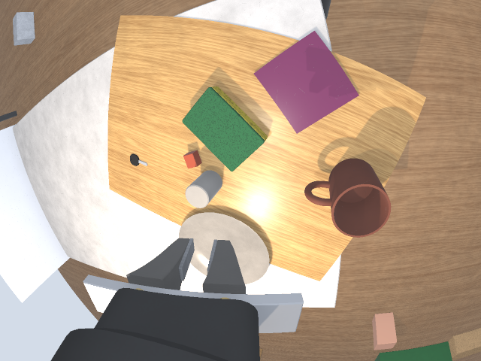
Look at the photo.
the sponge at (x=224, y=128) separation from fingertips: 22.5 cm
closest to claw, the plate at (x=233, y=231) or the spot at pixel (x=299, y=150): the spot at pixel (x=299, y=150)
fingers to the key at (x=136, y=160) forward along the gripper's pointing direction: 31.2 cm
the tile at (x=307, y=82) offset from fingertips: 10.7 cm to the right, then 11.6 cm up, then 20.6 cm forward
